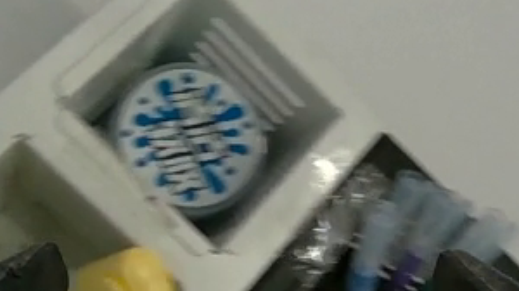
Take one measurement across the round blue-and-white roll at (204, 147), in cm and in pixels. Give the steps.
Physical size ~ 6.1 cm
Opposite edges: (126, 95), (252, 179)
Apparent size = sqrt((252 - 126)**2 + (179 - 95)**2) = 151 px
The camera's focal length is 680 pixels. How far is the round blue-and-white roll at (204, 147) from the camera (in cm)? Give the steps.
Depth = focal length * physical size / apparent size = 680 * 6.1 / 151 = 27.5 cm
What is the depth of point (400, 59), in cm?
43.3
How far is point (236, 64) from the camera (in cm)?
28.4
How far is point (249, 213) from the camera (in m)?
0.25
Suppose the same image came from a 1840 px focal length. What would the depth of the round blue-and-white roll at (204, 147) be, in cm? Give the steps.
Depth = focal length * physical size / apparent size = 1840 * 6.1 / 151 = 74.3 cm
